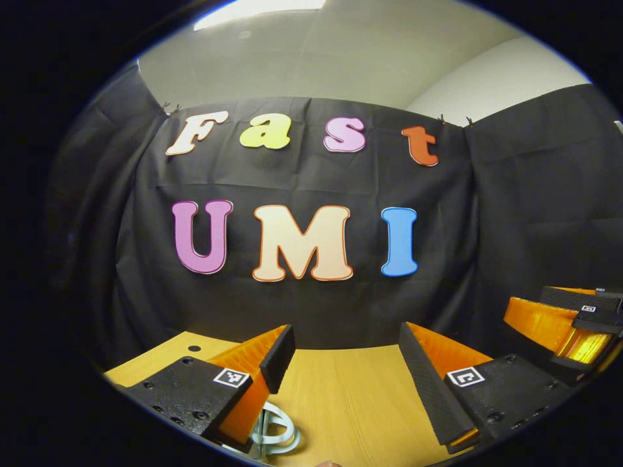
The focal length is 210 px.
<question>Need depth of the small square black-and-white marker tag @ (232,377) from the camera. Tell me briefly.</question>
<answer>Depth: 2.3in.</answer>
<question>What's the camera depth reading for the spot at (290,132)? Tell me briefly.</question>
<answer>It's roughly 28.6in from the lens.</answer>
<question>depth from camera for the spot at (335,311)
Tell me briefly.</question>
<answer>Around 27.1in.</answer>
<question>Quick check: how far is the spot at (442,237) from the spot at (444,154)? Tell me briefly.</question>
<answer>Straight line: 17.9in.</answer>
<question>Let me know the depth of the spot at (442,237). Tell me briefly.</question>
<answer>That's 28.3in.</answer>
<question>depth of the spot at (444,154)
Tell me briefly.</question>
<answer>It's roughly 29.6in from the lens.</answer>
